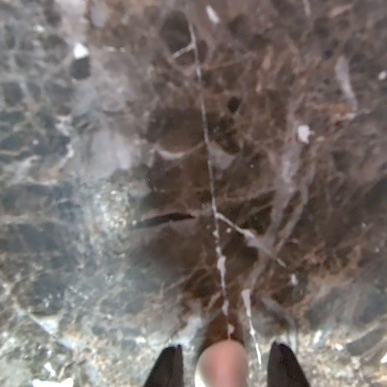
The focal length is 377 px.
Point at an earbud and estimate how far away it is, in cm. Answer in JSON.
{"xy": [221, 378], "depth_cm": 9.8}
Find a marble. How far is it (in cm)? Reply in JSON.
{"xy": [270, 64], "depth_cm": 7.8}
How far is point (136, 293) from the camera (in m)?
0.099
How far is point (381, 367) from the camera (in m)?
0.108
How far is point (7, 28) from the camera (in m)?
0.076
